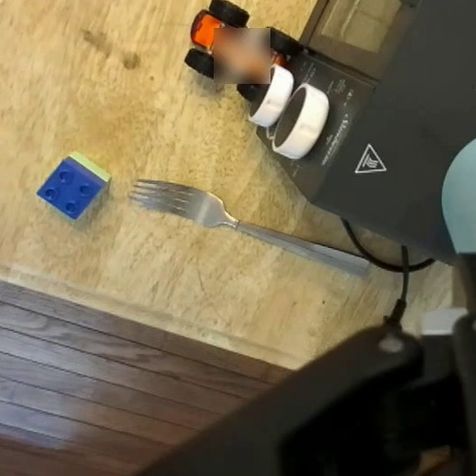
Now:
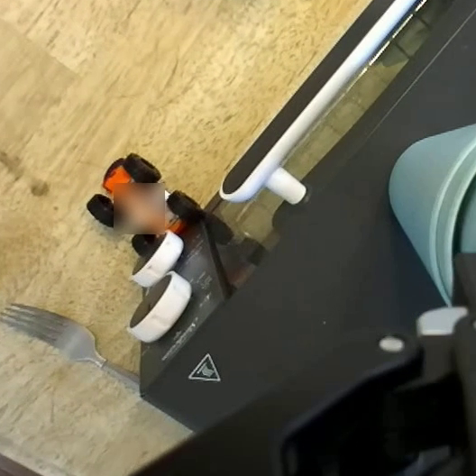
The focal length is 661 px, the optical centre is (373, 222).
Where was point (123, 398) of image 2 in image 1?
[263, 255]
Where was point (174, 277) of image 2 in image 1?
[308, 87]
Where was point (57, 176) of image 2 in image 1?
[144, 44]
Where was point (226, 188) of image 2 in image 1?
out of view
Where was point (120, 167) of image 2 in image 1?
[205, 16]
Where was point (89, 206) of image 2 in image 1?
[188, 63]
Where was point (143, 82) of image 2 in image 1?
out of view
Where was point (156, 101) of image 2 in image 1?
out of view
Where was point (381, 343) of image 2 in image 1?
on the gripper
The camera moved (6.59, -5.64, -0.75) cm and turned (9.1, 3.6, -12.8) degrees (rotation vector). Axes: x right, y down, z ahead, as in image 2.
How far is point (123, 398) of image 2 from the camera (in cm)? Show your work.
In image 1: (263, 255)
Lens distortion: small
Without the rotation = (263, 255) rotated by (-9.1, -3.6, 12.8) degrees = (201, 331)
Shift in x = 201 - 123 = 78 px
Pixels from centre = 201 - 373 = -172 px
Depth = (focal length * move right - pixels from centre * move ahead) / shift = (661 * 6.59 - (-172) * (-0.75)) / 78 = (4355.99 - 129) / 78 = 4226.99 / 78 = 54.2 cm
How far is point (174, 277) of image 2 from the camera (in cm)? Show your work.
In image 1: (308, 87)
Lens distortion: small
Without the rotation = (308, 87) rotated by (-9.1, -3.6, 12.8) degrees = (287, 177)
Shift in x = 287 - 174 = 113 px
Pixels from centre = 287 - 373 = -86 px
Depth = (focal length * move right - pixels from centre * move ahead) / shift = (661 * 6.59 - (-86) * (-0.75)) / 113 = (4355.99 - 64.5) / 113 = 4291.49 / 113 = 38.0 cm
